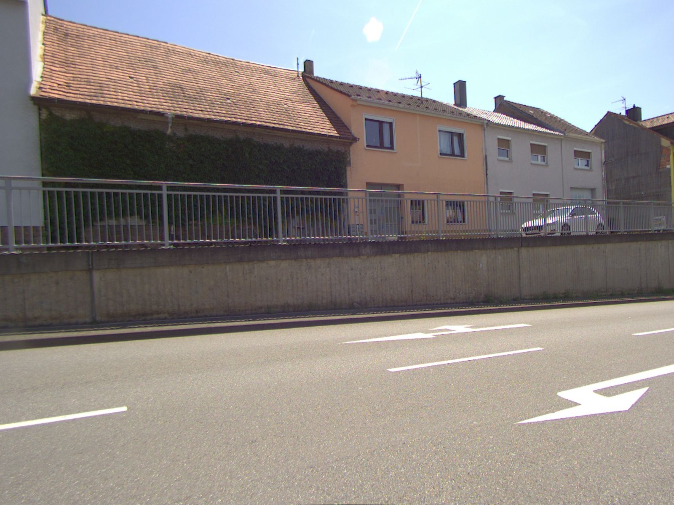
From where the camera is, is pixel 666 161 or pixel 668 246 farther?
pixel 666 161

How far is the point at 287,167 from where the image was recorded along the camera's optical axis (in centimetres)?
1691

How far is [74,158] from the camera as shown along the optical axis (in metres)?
13.1

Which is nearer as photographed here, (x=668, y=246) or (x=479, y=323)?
(x=479, y=323)

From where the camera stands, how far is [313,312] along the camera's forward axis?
946 cm

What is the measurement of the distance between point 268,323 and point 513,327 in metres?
5.03

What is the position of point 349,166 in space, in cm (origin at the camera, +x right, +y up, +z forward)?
(58, 370, 1864)

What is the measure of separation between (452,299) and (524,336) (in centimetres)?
461

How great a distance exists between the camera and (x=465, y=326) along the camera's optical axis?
28.0ft

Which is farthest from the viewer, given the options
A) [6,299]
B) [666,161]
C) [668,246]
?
[666,161]

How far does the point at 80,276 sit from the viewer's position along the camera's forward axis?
25.7ft

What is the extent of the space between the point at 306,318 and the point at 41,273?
483 centimetres

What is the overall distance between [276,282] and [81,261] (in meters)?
3.81

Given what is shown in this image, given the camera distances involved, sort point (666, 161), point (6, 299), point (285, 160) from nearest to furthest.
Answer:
point (6, 299), point (285, 160), point (666, 161)

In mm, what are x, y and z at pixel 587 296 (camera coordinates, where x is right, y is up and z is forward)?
(8693, -1448, 14038)

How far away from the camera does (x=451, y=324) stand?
8.75 m

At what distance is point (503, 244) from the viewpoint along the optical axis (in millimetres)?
13200

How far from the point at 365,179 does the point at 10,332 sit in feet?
48.0

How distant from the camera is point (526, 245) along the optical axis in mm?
13714

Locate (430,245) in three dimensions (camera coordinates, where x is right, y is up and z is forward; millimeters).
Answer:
(2648, 200, 11651)

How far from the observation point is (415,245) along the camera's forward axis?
37.3 feet

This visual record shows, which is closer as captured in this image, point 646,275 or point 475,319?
point 475,319

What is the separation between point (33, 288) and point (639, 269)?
67.5ft
